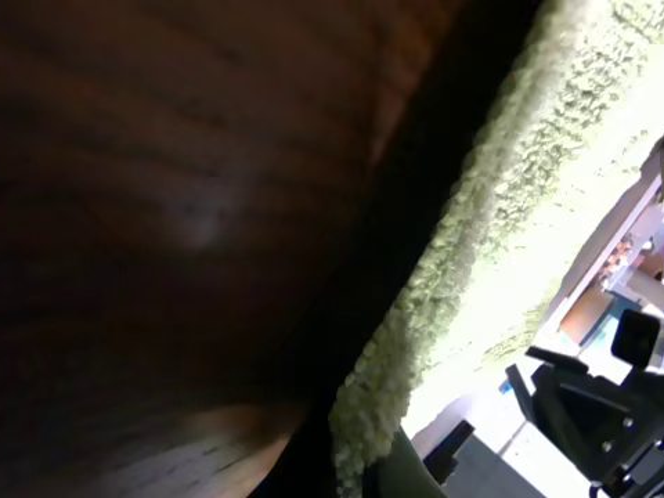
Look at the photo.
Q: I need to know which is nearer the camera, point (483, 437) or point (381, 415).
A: Point (381, 415).
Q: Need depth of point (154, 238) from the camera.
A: About 0.04 m.
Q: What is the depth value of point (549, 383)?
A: About 0.30 m.
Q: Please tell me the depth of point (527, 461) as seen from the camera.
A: About 3.25 m.
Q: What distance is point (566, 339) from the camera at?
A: About 1.23 m.
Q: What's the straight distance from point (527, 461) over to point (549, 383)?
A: About 3.54 m.
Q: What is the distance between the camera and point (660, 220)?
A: About 1.19 m.
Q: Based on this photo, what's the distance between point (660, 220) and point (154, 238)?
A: About 1.46 m.
